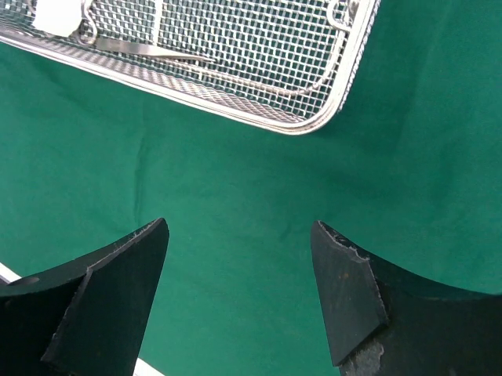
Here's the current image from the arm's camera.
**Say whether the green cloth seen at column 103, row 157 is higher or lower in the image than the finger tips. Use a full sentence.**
The green cloth seen at column 103, row 157 is higher in the image.

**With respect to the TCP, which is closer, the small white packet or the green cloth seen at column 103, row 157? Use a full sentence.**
Checking the small white packet against the green cloth, the one nearer my gripper is the green cloth.

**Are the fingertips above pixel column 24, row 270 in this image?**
Yes.

